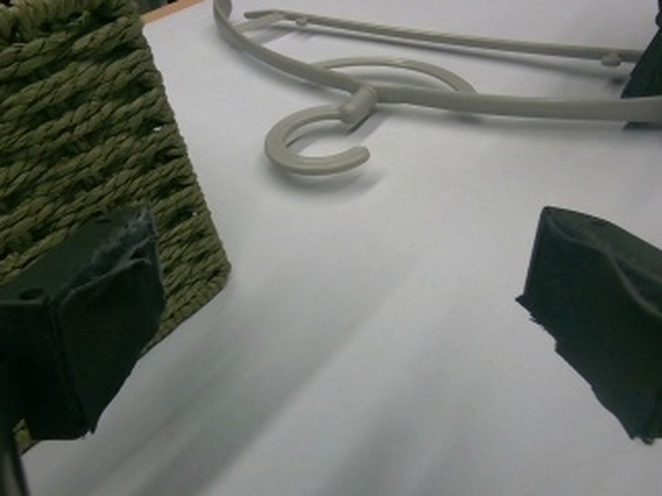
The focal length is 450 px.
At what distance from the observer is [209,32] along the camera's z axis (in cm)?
40.7

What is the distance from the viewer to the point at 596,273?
0.258 ft

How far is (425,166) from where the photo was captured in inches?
9.30

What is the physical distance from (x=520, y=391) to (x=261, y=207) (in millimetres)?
139

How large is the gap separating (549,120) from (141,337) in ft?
0.827

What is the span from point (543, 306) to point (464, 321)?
7.7 cm

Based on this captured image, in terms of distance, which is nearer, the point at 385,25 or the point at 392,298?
the point at 392,298

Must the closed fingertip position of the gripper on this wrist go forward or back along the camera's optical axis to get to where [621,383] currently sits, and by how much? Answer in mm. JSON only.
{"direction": "back", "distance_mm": 38}

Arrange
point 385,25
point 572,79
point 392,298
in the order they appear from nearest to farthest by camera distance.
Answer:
point 392,298
point 572,79
point 385,25

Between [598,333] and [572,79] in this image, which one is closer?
[598,333]

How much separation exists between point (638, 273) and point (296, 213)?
15.9cm

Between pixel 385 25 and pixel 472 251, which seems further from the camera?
pixel 385 25

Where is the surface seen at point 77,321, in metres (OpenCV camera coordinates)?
(-0.040, 0.011, 0.068)

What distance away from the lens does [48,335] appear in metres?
0.063

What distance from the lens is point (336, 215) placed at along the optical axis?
213mm

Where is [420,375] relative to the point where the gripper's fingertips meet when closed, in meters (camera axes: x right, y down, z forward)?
(0.024, 0.037, 0.040)

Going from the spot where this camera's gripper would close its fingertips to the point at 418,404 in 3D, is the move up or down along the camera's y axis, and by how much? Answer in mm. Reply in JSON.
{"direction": "down", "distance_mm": 44}

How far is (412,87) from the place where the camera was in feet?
0.895

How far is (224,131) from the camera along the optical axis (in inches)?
10.92

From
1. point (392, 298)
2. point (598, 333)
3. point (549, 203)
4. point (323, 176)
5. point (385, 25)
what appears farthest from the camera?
point (385, 25)

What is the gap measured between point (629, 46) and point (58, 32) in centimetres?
35.9

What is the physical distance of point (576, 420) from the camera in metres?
0.138

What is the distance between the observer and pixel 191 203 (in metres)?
0.155

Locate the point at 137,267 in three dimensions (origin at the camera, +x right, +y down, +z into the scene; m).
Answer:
(-0.037, 0.004, 0.084)

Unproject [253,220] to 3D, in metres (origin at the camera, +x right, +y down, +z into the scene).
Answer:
(-0.038, -0.014, 0.216)

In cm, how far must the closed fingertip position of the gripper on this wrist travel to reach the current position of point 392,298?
6.8

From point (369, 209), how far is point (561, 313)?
0.440 feet
